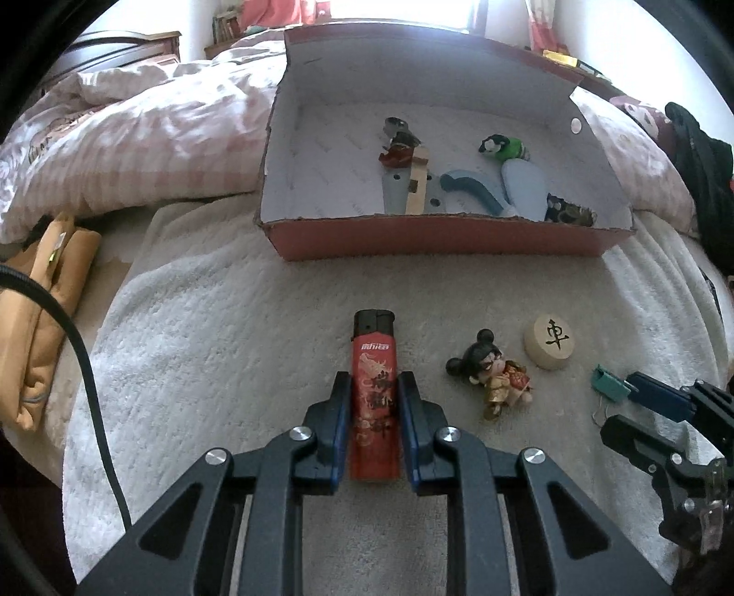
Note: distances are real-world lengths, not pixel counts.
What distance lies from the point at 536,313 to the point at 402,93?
22.4 centimetres

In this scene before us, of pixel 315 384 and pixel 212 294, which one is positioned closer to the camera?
pixel 315 384

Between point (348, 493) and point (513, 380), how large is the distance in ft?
0.283

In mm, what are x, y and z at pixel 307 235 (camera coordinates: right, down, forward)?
(-36, -39, 147)

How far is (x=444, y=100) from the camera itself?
0.699ft

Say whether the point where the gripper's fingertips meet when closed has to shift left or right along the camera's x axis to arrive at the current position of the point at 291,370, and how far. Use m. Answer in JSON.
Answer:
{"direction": "left", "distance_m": 0.040}

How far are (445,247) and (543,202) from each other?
0.346 feet

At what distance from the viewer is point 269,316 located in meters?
0.151

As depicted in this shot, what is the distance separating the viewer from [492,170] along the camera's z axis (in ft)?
0.667

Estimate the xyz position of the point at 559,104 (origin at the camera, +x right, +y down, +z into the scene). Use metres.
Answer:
(0.198, -0.216, 0.188)

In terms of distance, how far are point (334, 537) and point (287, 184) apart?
211 millimetres

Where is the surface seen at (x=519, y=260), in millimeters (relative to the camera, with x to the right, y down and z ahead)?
(106, -34, 181)

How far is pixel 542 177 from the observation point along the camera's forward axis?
193mm

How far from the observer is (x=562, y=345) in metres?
0.128

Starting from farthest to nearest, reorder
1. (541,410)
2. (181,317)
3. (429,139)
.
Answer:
(429,139) → (181,317) → (541,410)

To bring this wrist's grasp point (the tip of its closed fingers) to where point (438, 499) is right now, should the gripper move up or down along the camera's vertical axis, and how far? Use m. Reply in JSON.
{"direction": "down", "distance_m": 0.046}

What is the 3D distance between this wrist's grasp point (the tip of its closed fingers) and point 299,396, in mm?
35

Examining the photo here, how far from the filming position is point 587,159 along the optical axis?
0.187 meters

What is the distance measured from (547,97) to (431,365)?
29.2cm

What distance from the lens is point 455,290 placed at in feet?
0.538

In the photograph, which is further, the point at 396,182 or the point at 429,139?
the point at 429,139

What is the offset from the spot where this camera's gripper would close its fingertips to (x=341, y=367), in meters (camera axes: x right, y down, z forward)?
(-0.015, -0.006, 0.004)

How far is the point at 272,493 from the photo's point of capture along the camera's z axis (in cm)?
5.5

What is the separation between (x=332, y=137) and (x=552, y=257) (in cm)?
20.3

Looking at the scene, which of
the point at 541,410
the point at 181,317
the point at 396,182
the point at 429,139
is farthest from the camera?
the point at 429,139

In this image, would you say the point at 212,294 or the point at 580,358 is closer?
the point at 580,358

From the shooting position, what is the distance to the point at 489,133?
8.55 inches
